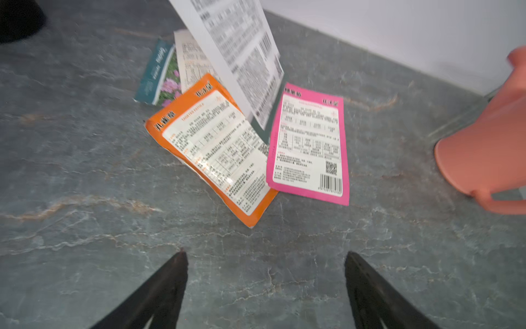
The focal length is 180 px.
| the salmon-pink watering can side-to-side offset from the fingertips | right: 29 cm |
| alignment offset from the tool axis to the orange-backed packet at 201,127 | left: 8 cm, up: 2 cm |
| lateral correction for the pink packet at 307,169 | right: 6 cm |
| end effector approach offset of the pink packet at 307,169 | 15 cm |
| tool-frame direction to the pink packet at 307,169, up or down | down |
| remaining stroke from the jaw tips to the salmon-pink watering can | 16 cm |
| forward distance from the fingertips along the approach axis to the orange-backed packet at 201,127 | 16 cm |
